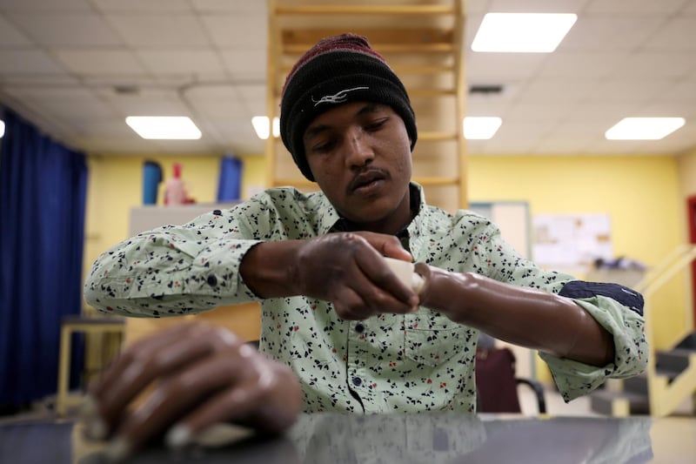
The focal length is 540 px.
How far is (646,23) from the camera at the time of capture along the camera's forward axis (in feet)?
11.7

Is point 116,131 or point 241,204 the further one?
point 116,131

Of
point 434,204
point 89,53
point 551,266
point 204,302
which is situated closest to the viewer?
point 204,302

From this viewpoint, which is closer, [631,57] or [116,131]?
[631,57]

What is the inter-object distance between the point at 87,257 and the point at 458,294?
6.86 meters

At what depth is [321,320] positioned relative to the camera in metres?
1.09

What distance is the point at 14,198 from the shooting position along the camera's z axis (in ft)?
17.2

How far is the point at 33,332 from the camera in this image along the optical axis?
5496mm

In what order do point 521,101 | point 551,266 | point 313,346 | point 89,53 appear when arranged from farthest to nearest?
1. point 551,266
2. point 521,101
3. point 89,53
4. point 313,346

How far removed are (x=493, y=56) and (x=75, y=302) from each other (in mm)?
5344

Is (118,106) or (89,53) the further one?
(118,106)

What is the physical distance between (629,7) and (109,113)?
4578 millimetres

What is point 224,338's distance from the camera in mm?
469

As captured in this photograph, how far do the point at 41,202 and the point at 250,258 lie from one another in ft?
18.8

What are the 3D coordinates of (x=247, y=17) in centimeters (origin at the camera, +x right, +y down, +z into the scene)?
(-66, -140, 352)

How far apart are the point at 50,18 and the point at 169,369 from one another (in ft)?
12.8

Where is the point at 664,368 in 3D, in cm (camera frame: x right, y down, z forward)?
(321, 139, 545)

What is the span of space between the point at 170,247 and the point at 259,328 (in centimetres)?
47

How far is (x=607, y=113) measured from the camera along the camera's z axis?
5324 millimetres

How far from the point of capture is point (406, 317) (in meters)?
1.05

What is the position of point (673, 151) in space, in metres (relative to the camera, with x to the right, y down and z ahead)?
(4.07, -1.00, 6.71)

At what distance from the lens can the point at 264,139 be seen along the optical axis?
617 centimetres

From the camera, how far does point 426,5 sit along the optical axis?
2840 millimetres
